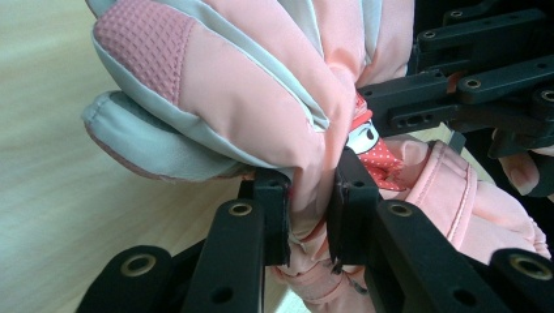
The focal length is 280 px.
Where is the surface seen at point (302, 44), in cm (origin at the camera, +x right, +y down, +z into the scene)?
(0.7, -2.9, 7.4)

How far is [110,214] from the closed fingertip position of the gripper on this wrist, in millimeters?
137

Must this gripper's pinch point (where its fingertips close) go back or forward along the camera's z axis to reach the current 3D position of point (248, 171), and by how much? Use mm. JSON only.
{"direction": "back", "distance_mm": 23}

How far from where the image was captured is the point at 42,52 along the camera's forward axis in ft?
0.654

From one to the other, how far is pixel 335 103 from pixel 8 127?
203mm

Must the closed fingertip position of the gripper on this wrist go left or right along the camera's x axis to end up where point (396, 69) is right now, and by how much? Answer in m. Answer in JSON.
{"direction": "right", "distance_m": 0.035}

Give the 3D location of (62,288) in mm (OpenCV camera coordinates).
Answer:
(-117, 72, 153)

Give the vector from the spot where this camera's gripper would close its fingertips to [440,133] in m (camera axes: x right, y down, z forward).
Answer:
(0.210, -0.033, 0.267)

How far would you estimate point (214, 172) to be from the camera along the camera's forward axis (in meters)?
0.083

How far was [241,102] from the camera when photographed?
0.070 metres

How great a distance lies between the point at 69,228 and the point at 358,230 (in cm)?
17.0

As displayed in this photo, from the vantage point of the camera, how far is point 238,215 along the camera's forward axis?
6.9 centimetres

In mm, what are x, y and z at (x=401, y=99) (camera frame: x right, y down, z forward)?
(42, -19, 96)

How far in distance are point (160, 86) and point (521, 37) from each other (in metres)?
0.135

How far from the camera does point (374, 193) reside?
73mm

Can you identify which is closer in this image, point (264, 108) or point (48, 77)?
point (264, 108)

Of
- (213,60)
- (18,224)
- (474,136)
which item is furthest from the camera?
(474,136)

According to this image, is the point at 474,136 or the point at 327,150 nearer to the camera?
the point at 327,150

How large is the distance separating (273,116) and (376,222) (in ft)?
0.119

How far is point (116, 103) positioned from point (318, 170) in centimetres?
5.5

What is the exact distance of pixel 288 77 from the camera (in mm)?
73

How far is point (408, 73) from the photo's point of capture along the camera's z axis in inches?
5.05

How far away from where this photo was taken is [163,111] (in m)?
0.069

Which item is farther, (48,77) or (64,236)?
(48,77)

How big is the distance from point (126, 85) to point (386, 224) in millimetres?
68

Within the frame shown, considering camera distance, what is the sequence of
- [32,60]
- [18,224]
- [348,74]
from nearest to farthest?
[348,74]
[18,224]
[32,60]

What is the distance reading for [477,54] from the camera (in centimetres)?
11.8
